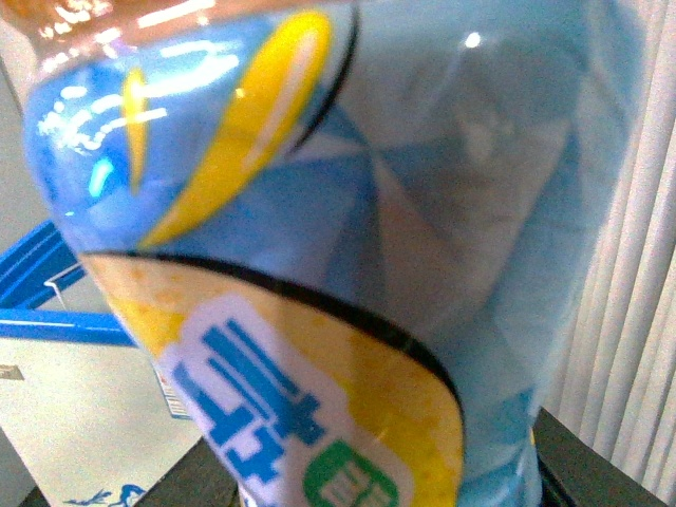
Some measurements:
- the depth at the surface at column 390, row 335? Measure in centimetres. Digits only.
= 6.1
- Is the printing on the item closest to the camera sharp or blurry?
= The printing on the closest item is blurry.
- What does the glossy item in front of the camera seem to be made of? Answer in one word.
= Plastic
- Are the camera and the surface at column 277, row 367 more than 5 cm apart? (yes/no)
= Yes
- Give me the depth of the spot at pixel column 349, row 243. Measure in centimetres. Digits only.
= 5.7
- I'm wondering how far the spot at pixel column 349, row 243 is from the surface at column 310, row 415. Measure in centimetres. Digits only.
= 2.6
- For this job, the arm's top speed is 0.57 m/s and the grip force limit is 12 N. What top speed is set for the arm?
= The arm's top speed is set to 0.57 m/s.
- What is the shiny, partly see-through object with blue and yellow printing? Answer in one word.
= Package
